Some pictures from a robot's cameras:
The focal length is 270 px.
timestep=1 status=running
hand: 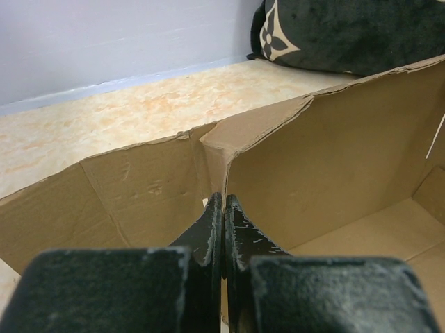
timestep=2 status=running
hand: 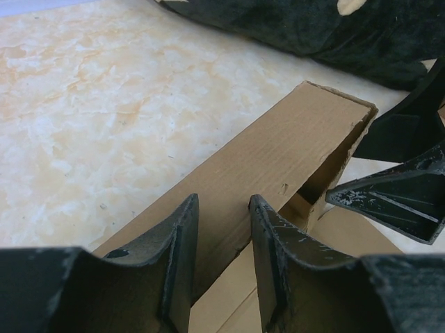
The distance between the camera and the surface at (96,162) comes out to three hundred forty-four millimetres.
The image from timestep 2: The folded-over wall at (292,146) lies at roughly one hundred eighty-five millimetres from the camera.
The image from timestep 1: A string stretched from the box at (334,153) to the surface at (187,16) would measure four hundred ninety-eight millimetres.
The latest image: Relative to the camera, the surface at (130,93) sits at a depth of four hundred two millimetres.
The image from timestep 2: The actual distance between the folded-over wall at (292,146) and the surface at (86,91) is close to three hundred thirty-three millimetres.
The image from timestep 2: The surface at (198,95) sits four hundred twenty-five millimetres from the camera.
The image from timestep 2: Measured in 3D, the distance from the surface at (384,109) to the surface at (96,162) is four hundred ninety-four millimetres.
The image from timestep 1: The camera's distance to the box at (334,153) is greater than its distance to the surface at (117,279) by one hundred ninety millimetres.
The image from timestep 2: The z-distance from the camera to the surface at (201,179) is one hundred seventy millimetres.
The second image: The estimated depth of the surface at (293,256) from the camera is sixty-nine millimetres.
